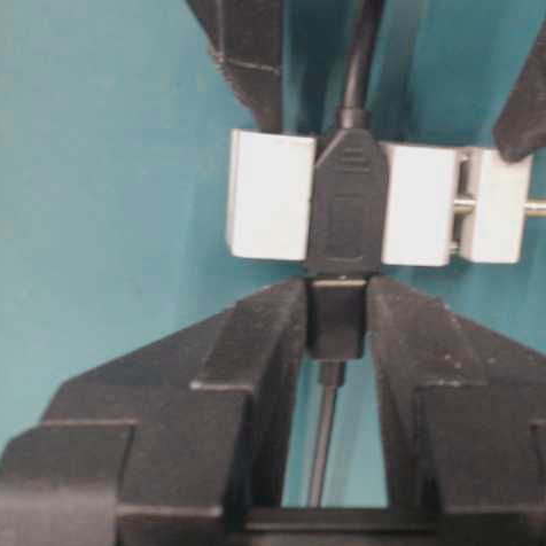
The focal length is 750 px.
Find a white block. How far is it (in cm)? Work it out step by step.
Location: (271, 165)
Opposite edges: (263, 259), (274, 134)
Apparent size = √((274 - 263)² + (259 - 134)²) = 125 px
True size ≈ 2.6 cm
Depth = focal length · true size / apparent size = 750 · 2.6 / 125 = 15.6 cm
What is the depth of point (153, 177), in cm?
15.9
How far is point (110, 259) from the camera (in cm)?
16.0
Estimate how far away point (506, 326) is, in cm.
18.7
